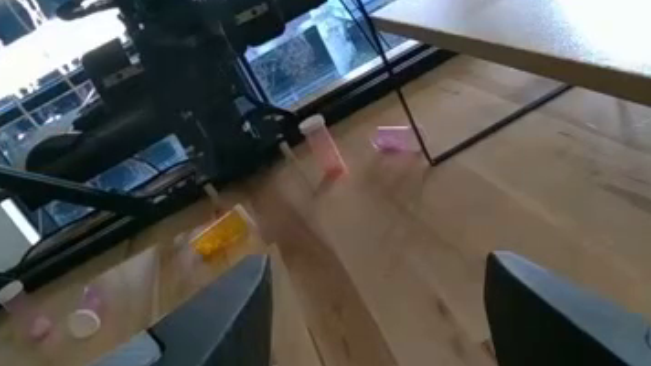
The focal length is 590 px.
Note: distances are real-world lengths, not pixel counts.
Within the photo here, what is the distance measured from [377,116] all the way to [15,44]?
2.960 metres

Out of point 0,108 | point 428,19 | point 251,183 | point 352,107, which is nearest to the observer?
point 428,19

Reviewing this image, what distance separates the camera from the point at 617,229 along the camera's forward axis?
0.359m

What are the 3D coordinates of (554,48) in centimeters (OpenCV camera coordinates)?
(9.7, -5.7, 24.9)

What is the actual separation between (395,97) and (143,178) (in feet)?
1.415

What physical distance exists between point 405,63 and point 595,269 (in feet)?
1.630

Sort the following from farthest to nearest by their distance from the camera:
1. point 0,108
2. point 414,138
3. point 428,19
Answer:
1. point 0,108
2. point 414,138
3. point 428,19

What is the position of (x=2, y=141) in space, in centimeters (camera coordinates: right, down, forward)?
(-174.6, -22.3, 320.8)

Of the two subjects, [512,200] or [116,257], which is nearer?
[512,200]

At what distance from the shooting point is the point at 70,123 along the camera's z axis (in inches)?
45.70

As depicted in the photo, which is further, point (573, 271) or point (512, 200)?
point (512, 200)

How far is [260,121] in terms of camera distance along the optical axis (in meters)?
0.773

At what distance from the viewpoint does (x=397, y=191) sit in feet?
1.734

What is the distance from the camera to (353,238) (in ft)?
1.607

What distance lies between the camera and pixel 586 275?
340 mm

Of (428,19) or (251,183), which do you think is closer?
(428,19)

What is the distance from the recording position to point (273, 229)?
57.4 cm

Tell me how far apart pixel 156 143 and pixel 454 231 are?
32.01 inches

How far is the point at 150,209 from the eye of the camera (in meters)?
0.748

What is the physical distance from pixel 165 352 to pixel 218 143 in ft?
2.226

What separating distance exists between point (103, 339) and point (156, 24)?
0.967 ft

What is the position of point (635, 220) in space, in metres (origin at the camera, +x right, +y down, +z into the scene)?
(0.190, 0.023, 0.359)

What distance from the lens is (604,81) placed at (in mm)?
215
